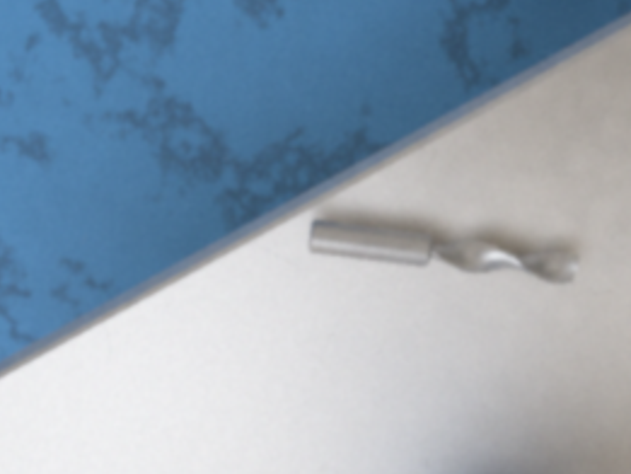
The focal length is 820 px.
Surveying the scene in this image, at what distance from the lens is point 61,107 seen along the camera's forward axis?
94.0 centimetres

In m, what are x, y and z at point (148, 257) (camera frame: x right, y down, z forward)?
(-0.193, 0.025, 0.974)

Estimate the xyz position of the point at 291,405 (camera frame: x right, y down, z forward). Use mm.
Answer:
(-8, 57, 277)

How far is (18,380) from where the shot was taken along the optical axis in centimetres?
27.9

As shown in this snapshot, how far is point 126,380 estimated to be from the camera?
10.91 inches

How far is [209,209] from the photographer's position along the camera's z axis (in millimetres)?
958

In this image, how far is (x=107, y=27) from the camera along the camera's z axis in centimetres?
91.9

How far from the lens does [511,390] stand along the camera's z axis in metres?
0.272

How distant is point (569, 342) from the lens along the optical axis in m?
0.267

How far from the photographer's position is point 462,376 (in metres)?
0.272

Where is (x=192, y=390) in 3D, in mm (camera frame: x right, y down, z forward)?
(-41, 52, 277)

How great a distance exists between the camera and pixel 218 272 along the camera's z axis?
0.267 m
